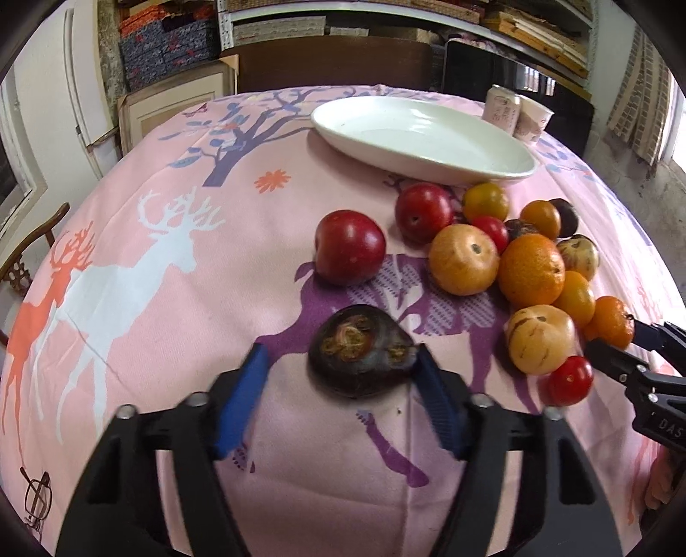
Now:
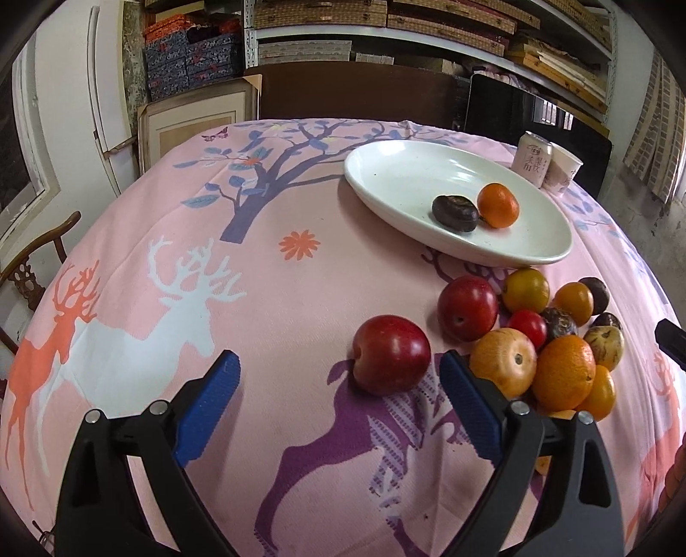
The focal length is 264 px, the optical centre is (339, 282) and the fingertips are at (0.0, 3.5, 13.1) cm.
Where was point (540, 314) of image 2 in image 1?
[500, 221]
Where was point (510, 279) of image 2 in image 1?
[468, 192]
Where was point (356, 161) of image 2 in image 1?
[323, 111]
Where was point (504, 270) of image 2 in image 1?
[464, 188]
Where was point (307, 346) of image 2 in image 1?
[277, 254]
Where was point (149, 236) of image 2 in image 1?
[139, 193]
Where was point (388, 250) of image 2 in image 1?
[353, 180]
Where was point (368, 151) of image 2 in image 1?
[335, 104]
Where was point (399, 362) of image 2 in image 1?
[354, 248]
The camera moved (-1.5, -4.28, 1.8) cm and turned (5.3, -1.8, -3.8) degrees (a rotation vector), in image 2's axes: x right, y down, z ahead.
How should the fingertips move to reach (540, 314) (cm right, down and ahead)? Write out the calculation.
Match in image 1: (500, 221)
Lens distortion: too large to triangulate
Depth by eye: about 15.0 cm
Right of the camera: about 14.6 cm
Down from the camera: about 2.3 cm
From the fingertips = (right, down, depth) - fingertips = (14.6, 2.3, 15.0) - (0.0, 3.5, 13.1) = (14.6, -1.2, 1.9) cm
Between the fingers? no
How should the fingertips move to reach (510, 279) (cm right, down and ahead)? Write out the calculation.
Match in image 1: (468, 192)
Lens distortion: too large to triangulate
Depth by eye: about 16.1 cm
Right of the camera: about 12.3 cm
Down from the camera: about -0.2 cm
From the fingertips = (right, down, depth) - fingertips = (12.3, -0.2, 16.1) - (0.0, 3.5, 13.1) = (12.3, -3.7, 3.0) cm
Between the fingers? no
